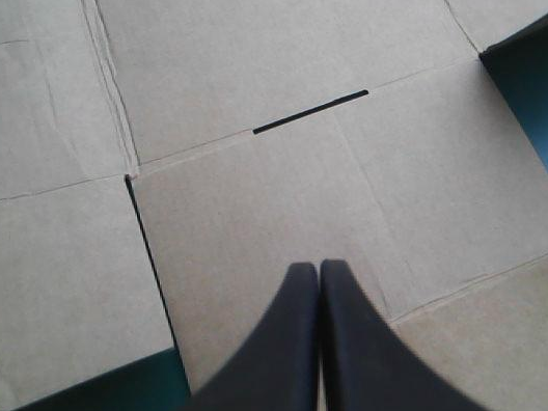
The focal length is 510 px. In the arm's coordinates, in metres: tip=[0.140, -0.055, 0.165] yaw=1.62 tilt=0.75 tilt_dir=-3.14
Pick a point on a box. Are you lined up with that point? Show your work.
Box: pixel (275, 25)
Spot straight below the gripper: (308, 330)
Gap right in the image ≈ -0.015 m
Gap up in the image ≈ 0.148 m
Image right, in the arm's axes = (cos(yaw), sin(yaw)) = (cos(1.62), sin(1.62)) = (-0.049, 0.999)
Image up, in the arm's axes = (-sin(yaw), cos(yaw)) = (-0.999, -0.049)
Move = gap right × image right + gap up × image up = -0.015 × (-0.049, 0.999) + 0.148 × (-0.999, -0.049) = (-0.147, -0.022) m
Goal = tip + move = (0.140, -0.055) + (-0.147, -0.022) = (-0.007, -0.077) m
Length of the move = √((-0.147)² + (-0.022)²) = 0.149 m
Lined up (within 0.02 m)? 0.149 ≥ 0.02, so no
